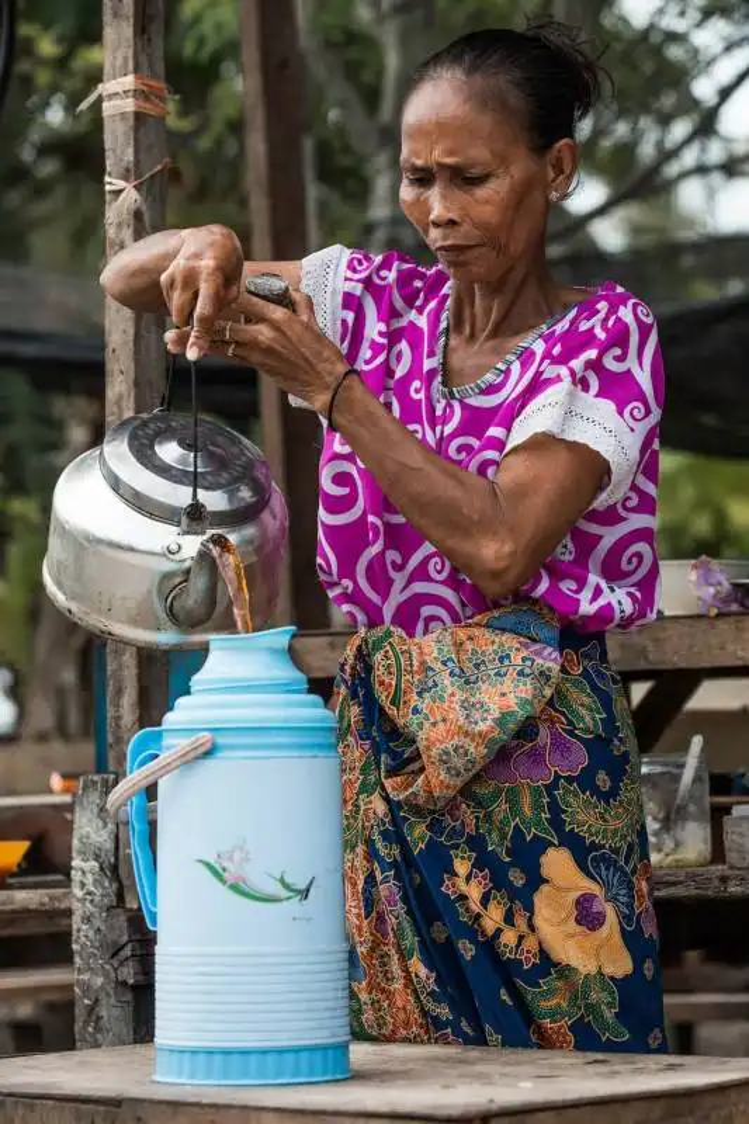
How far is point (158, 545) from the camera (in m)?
3.658
